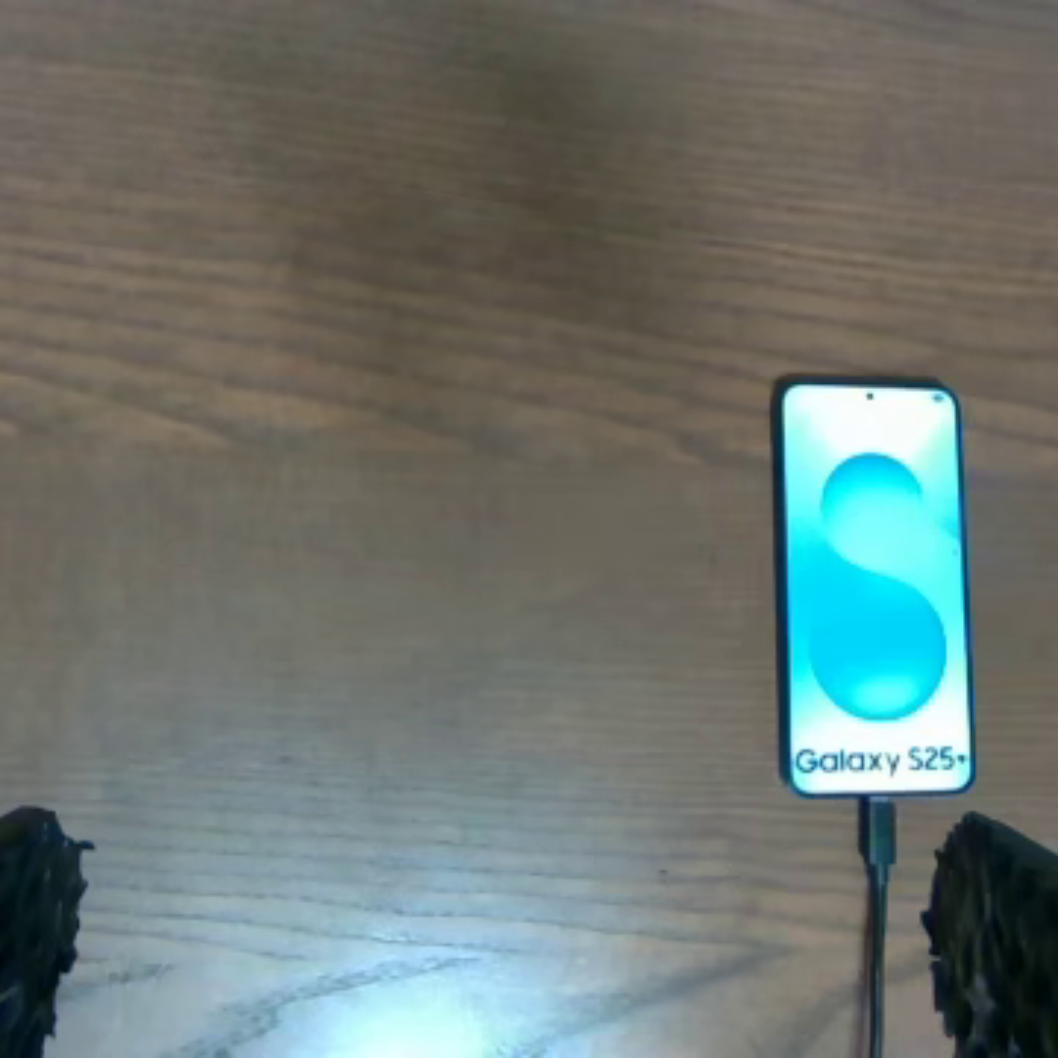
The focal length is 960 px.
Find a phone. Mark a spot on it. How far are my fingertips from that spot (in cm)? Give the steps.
Where the fingertips would meet: at (502, 869), depth ≈ 9.5 cm
Phone: at (868, 430), depth ≈ 36.9 cm
Ahead = object depth − fingertip depth = 36.9 − 9.5 = 27.4 cm
Right of the fingertips ≈ 13.9 cm
Down from the fingertips ≈ -7.3 cm
Distance = √(ahead² + right² + down²) = √(27.4² + 13.9² + (-7.3)²) = 31.6 cm
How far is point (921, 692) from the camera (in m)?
0.360
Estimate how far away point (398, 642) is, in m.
0.345
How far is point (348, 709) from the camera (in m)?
0.340
